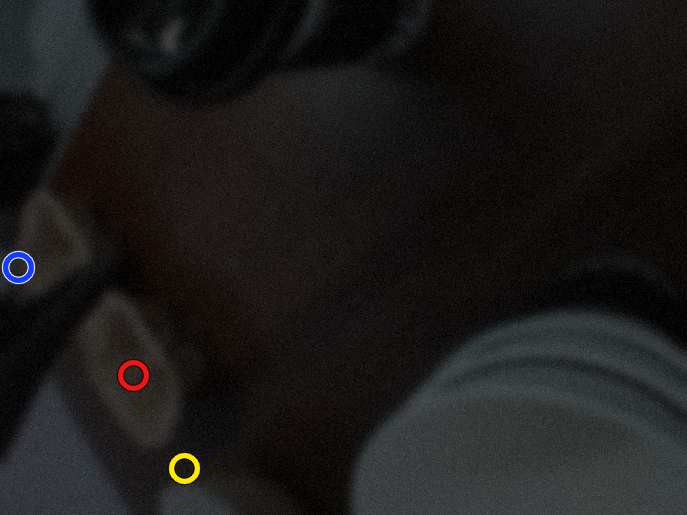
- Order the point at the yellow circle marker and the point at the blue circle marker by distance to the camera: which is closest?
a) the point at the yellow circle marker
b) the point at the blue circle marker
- a) the point at the yellow circle marker
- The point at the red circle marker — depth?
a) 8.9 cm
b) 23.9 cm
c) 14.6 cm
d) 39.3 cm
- d) 39.3 cm
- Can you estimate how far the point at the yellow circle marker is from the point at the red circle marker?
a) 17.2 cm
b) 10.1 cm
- b) 10.1 cm
